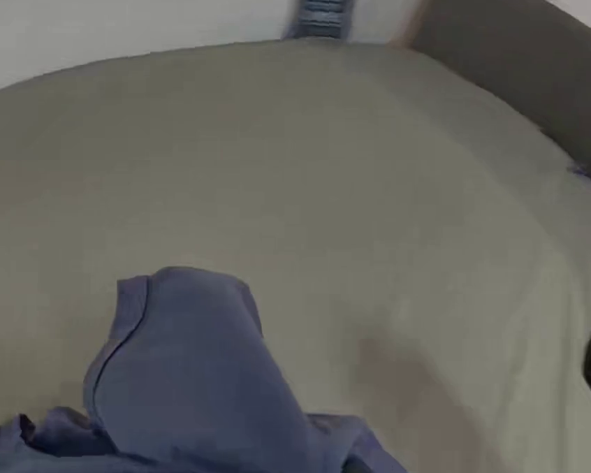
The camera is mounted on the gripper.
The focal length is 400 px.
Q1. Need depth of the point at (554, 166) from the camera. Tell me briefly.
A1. The point at (554, 166) is at a depth of 26.8 in.

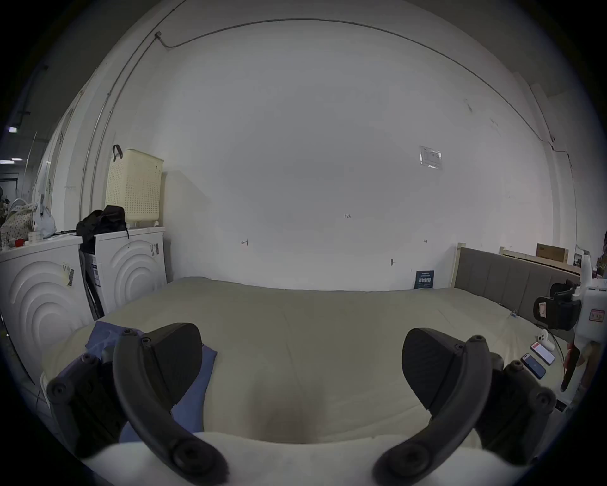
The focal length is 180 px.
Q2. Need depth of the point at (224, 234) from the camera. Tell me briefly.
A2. The point at (224, 234) is at a depth of 43.3 in.

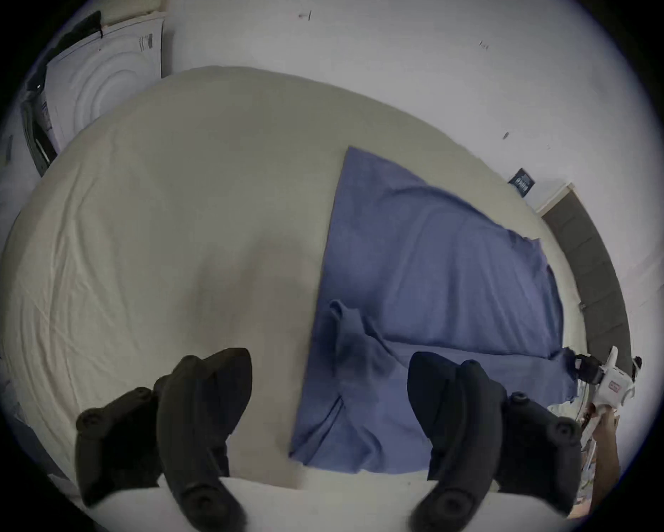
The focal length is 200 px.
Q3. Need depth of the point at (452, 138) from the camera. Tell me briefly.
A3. The point at (452, 138) is at a depth of 26.5 in.

